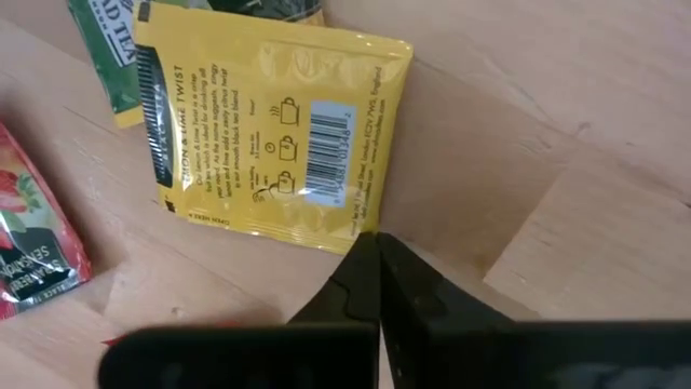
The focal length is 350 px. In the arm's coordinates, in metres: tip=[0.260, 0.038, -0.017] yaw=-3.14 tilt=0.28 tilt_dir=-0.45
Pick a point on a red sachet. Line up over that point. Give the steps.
Red sachet: pixel (44, 263)
Where the gripper would land: (377, 252)
Error right in the image ~ -0.127 m
Error up in the image ~ -0.015 m
Image right, in the arm's axes = (cos(yaw), sin(yaw)) = (cos(-3.14), sin(-3.14)) = (-1.000, -0.002)
Image up, in the arm's axes = (-sin(yaw), cos(yaw)) = (0.002, -1.000)
Move = error right * image right + error up * image up = -0.127 * (-1.000, -0.002) + (-0.015) * (0.002, -1.000) = (0.127, 0.015) m
New position = tip + move = (0.260, 0.038) + (0.127, 0.015) = (0.387, 0.053) m
Length of the move = sqrt(0.127**2 + 0.015**2) = 0.128 m
Lined up before the move (within 0.02 m)? 0.128 >= 0.02, so no
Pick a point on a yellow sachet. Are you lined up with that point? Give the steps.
Yellow sachet: pixel (272, 93)
Where the gripper would land: (377, 252)
Error right in the image ~ -0.029 m
Error up in the image ~ 0.047 m
Image right, in the arm's axes = (cos(yaw), sin(yaw)) = (cos(-3.14), sin(-3.14)) = (-1.000, -0.002)
Image up, in the arm's axes = (-sin(yaw), cos(yaw)) = (0.002, -1.000)
Move = error right * image right + error up * image up = -0.029 * (-1.000, -0.002) + 0.047 * (0.002, -1.000) = (0.029, -0.047) m
New position = tip + move = (0.260, 0.038) + (0.029, -0.047) = (0.289, -0.009) m
Length of the move = sqrt(0.029**2 + (-0.047)**2) = 0.055 m
Lined up (within 0.02 m)? 0.055 >= 0.02, so no
